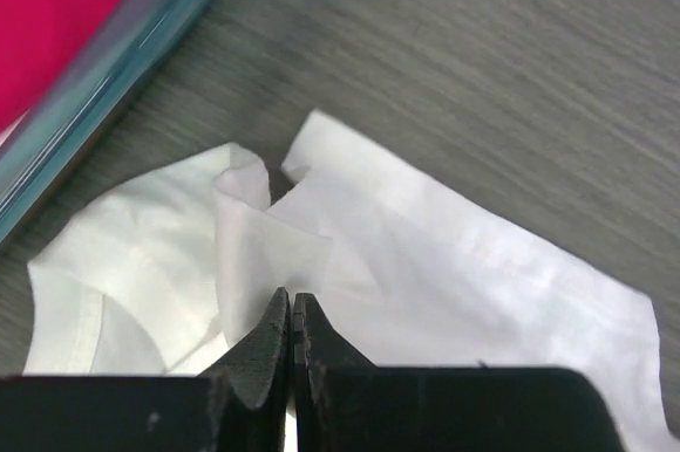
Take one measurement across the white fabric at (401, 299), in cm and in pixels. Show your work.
Real span ~ 27.1 cm
Edge pixels: (74, 217), (658, 364)
Span in pixels = sqrt((658 - 74)**2 + (364 - 217)**2) = 602 px
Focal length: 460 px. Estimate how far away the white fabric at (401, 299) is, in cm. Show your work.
Distance from the camera = focal length * real span / span in pixels = 460 * 27.1 / 602 = 20.7 cm
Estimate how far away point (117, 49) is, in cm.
11.5
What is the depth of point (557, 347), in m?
0.211
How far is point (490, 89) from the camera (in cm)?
19.9
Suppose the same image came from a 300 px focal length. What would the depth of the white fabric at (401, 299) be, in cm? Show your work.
Distance from the camera = focal length * real span / span in pixels = 300 * 27.1 / 602 = 13.5 cm
